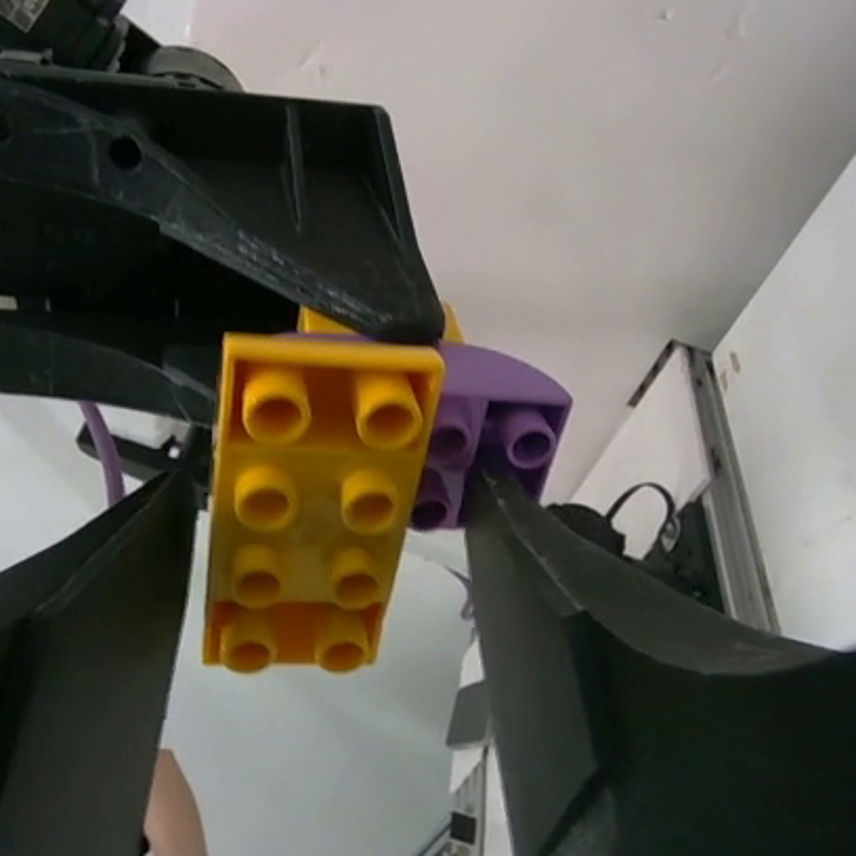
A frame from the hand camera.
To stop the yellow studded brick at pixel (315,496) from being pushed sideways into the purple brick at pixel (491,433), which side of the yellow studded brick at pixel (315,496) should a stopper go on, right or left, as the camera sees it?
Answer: Right.
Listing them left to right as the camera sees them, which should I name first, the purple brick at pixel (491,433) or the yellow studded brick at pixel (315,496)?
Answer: The yellow studded brick.
